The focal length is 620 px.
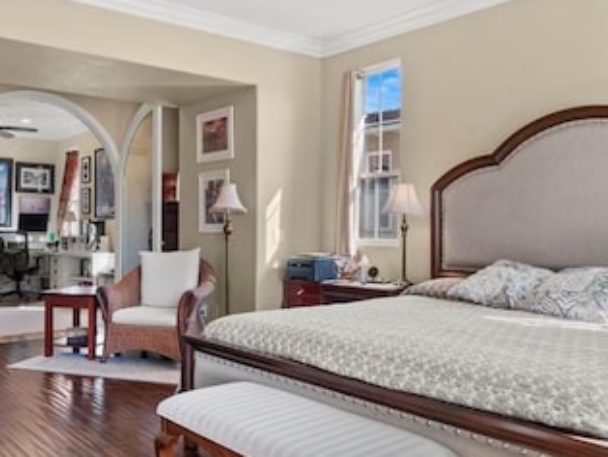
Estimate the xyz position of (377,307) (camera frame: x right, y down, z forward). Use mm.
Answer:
(401, 455, 3576)

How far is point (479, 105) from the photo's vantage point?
15.5ft

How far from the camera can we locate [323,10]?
499cm

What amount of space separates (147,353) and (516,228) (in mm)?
3245

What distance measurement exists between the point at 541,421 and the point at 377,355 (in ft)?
2.12

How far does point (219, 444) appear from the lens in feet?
7.03

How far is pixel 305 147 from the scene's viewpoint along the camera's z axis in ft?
19.0

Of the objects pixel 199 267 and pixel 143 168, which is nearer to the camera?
pixel 199 267

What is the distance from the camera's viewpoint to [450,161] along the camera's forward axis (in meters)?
4.89

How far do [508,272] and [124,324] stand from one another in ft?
9.49

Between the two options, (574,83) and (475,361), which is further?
(574,83)

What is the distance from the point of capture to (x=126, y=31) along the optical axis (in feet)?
14.9

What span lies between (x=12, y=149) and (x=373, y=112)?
7194 mm

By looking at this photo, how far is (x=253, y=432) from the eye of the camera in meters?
2.04

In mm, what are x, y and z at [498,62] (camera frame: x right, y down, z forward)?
(1350, -1167, 4634)

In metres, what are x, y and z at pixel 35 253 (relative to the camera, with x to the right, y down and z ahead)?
(-4.37, 0.41, 9.55)

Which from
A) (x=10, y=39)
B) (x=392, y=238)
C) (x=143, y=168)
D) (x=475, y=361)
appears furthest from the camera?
(x=143, y=168)

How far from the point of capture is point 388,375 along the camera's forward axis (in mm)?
2293

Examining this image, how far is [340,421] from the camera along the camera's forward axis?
2.15 meters

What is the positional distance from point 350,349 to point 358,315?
73 centimetres

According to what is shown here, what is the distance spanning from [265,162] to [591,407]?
3.97m

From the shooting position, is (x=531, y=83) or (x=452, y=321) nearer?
(x=452, y=321)

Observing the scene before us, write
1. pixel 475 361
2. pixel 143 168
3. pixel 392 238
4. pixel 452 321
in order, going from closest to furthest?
pixel 475 361 < pixel 452 321 < pixel 392 238 < pixel 143 168
